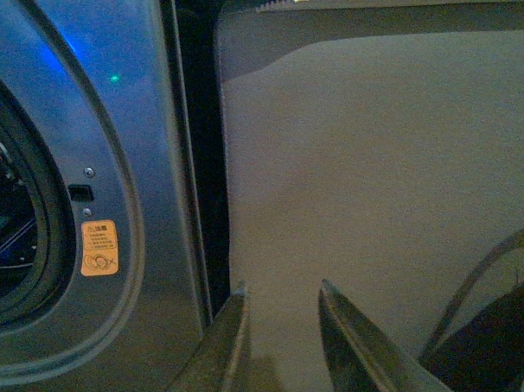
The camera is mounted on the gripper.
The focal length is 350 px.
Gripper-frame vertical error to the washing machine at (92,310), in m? It's 0.200 m down.
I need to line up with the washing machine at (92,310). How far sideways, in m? About 0.171 m left, I think.
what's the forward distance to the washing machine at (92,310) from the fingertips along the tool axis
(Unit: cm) 18.2 cm more.
